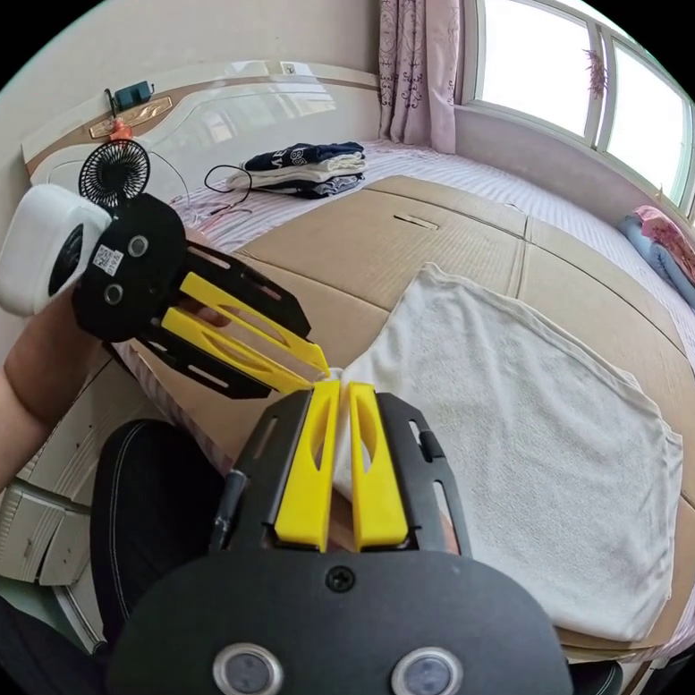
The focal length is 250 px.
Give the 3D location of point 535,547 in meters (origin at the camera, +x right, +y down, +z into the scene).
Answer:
(0.229, 0.224, 0.181)

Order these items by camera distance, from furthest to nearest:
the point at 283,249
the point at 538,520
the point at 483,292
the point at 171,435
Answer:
the point at 283,249, the point at 483,292, the point at 171,435, the point at 538,520

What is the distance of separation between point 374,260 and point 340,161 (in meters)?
0.630

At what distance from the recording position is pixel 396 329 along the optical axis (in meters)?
0.368

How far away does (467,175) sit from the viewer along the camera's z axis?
1.293 m

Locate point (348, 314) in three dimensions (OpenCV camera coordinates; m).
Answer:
(0.002, -0.056, 0.419)

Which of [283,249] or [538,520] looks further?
[283,249]

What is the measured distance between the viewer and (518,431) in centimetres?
27.3

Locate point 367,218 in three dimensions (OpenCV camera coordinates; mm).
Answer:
(59, -381, 694)

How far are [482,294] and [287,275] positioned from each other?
0.381m

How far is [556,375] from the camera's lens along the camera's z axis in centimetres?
32.4

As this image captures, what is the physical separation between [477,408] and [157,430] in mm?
499

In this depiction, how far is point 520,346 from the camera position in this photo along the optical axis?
356 mm

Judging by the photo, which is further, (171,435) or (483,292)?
(483,292)

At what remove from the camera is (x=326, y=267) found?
0.513 m

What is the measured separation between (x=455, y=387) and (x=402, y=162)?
63.39 inches

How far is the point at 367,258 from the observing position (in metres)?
0.537

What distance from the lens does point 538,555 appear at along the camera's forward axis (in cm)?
17.4

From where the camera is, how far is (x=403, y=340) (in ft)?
1.163

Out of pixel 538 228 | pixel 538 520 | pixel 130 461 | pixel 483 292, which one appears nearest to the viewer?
pixel 538 520

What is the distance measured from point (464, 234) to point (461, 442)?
0.618 metres

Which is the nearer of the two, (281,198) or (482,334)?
(482,334)

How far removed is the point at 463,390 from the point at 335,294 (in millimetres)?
273
